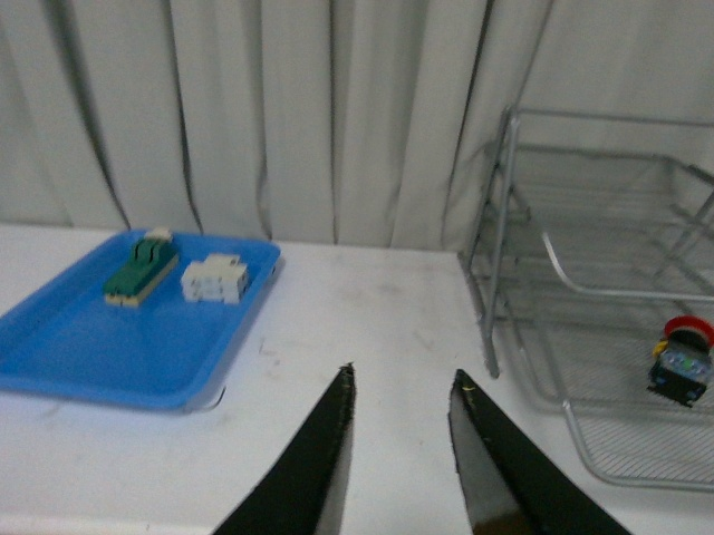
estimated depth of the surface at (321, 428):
3.0 inches
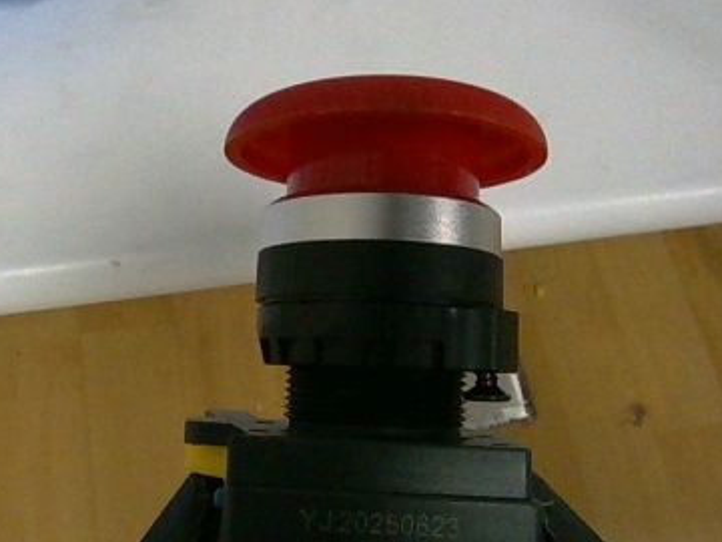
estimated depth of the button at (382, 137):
3.1 inches
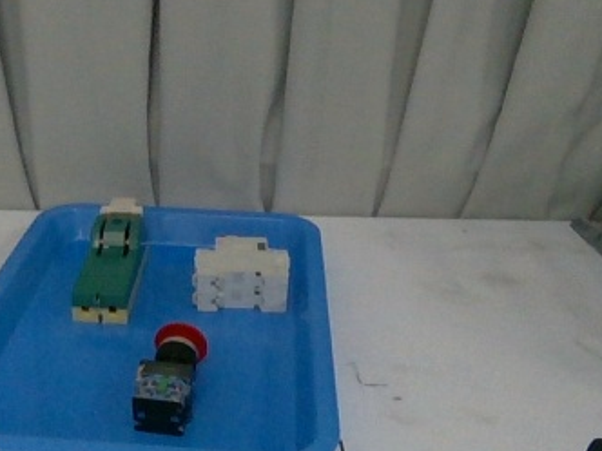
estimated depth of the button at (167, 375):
17.8 inches
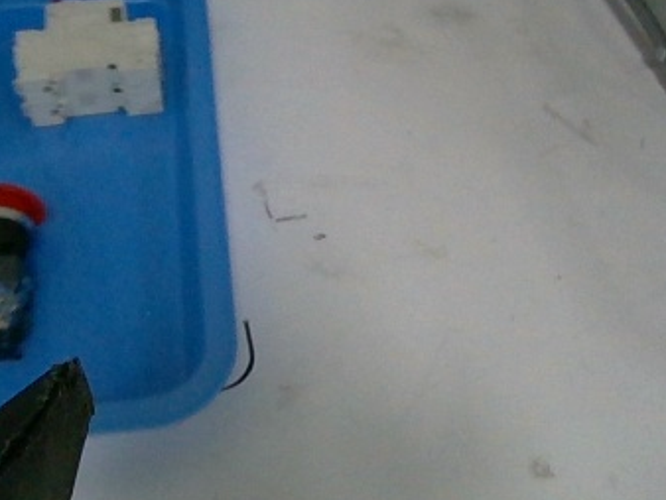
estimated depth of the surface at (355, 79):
18.8 inches
